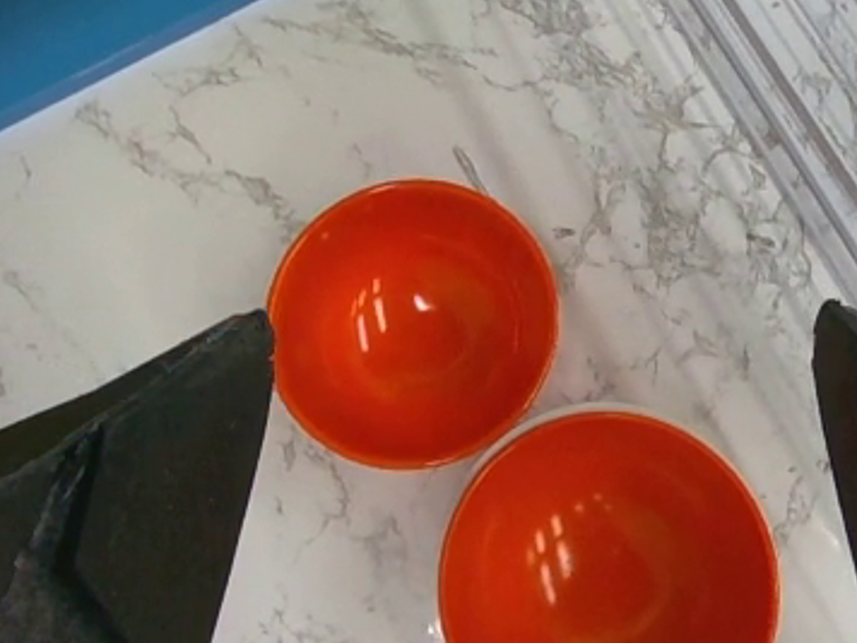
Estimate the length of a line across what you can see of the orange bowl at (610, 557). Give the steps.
Real span ≈ 11.1 cm
Edges: (441, 590), (778, 590)
Apparent span = 778 − 441 = 337 px
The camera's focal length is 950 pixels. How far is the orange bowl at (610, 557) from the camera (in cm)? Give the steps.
Distance from the camera = focal length × real span ÷ apparent span = 950 × 11.1 ÷ 337 = 31.3 cm
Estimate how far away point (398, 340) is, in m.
0.388
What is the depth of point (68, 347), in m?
0.415
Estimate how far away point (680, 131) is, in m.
0.439
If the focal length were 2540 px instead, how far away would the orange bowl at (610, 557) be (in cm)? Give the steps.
Distance from the camera = focal length × real span ÷ apparent span = 2540 × 11.1 ÷ 337 = 83.7 cm
